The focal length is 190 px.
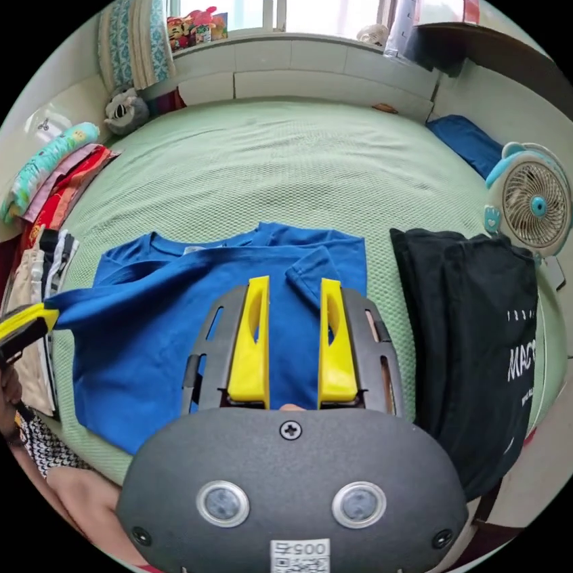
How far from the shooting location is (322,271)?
0.201m

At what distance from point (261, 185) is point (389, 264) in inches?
9.53

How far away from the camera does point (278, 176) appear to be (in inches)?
12.36

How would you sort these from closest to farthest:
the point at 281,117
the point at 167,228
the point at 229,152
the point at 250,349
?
the point at 250,349, the point at 167,228, the point at 229,152, the point at 281,117

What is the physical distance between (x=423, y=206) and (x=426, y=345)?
28.7cm

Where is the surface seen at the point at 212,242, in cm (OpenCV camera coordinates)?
(-10.4, -6.2, 25.0)

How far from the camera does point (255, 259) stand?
23.0 centimetres

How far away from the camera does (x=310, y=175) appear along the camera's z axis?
1.030ft

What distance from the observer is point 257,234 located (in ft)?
0.818

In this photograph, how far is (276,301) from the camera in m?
0.205

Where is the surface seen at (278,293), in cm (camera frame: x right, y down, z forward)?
(-0.9, 0.8, 20.8)

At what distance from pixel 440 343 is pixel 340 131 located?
63.8 cm

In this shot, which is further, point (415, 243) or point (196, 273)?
point (196, 273)

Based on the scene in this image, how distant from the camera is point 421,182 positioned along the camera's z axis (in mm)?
328

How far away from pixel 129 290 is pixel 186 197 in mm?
196

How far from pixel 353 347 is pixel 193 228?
0.913 feet

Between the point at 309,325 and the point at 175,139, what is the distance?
2.460 feet

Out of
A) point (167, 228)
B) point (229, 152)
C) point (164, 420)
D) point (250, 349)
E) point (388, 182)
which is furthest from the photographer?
point (229, 152)

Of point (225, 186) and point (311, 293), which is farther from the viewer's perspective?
point (225, 186)

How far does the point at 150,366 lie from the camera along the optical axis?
0.173 metres

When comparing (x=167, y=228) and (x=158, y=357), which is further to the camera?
(x=167, y=228)

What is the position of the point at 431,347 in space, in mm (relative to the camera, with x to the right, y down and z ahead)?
(124, 53, 127)

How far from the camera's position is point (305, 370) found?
0.562 feet
